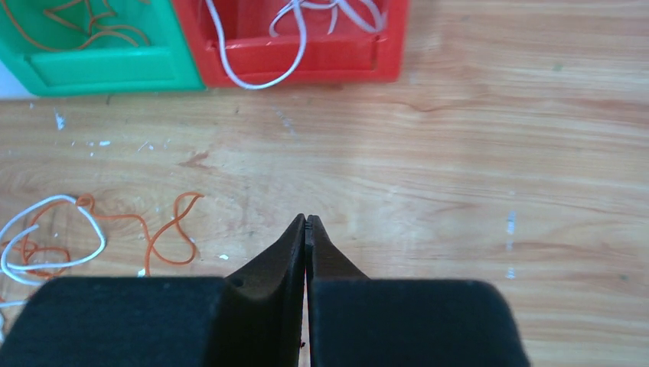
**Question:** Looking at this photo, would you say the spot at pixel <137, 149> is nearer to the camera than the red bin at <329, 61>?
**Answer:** no

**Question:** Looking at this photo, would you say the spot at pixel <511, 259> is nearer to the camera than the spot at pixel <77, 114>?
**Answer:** yes

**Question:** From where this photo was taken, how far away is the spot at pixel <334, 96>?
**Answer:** 226 mm

